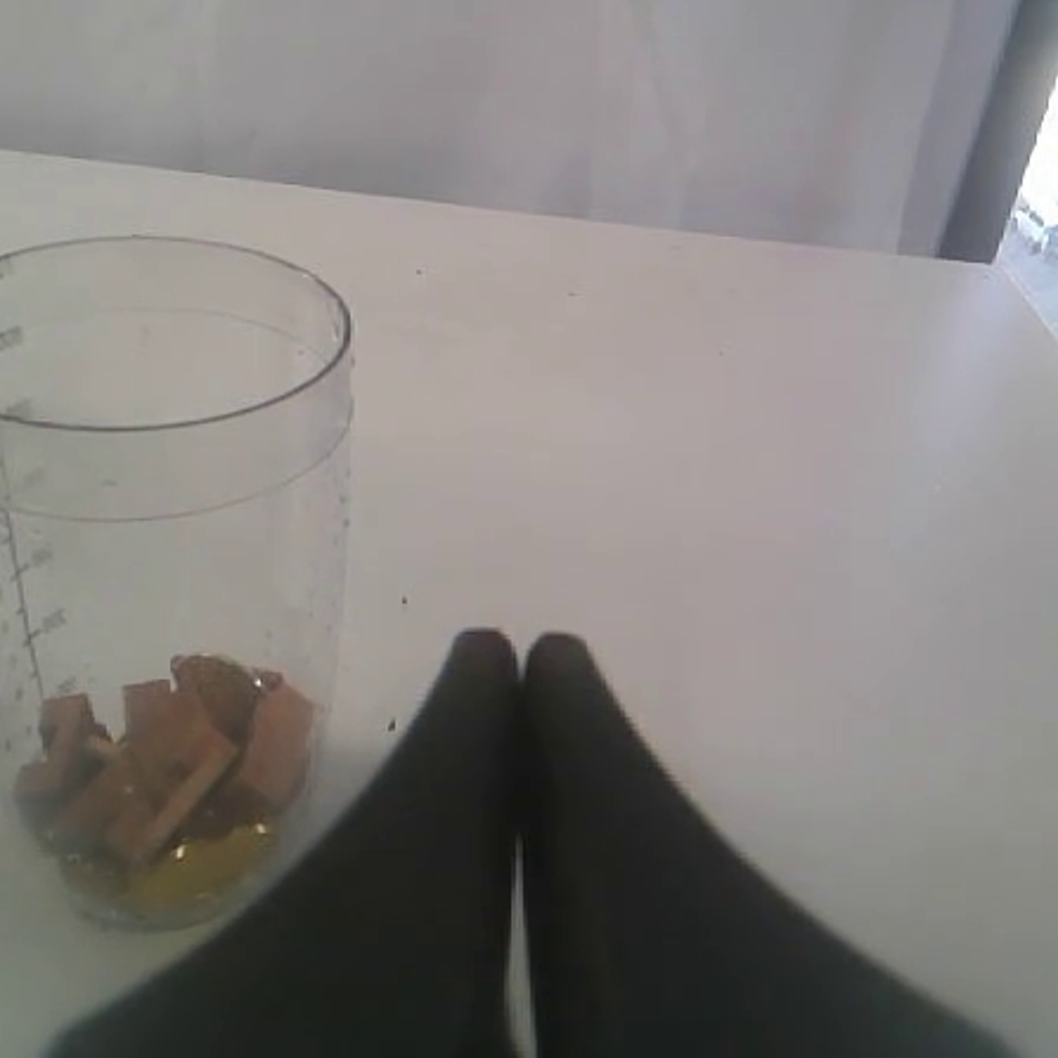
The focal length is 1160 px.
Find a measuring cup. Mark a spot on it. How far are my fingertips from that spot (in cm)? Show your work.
Where the fingertips would meet: at (523, 765), depth: about 12.0 cm
Measuring cup: at (136, 405), depth: about 26.5 cm
Forward = object depth - fingertip depth = 26.5 - 12.0 = 14.5 cm
Right of the fingertips: about -8.6 cm
Down from the fingertips: about -4.1 cm
Total distance = sqrt(forward^2 + right^2 + down^2) = sqrt(14.5^2 + (-8.6)^2 + (-4.1)^2) = 17.3 cm
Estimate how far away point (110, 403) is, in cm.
26.1
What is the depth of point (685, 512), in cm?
45.8
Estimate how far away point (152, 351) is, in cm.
26.2
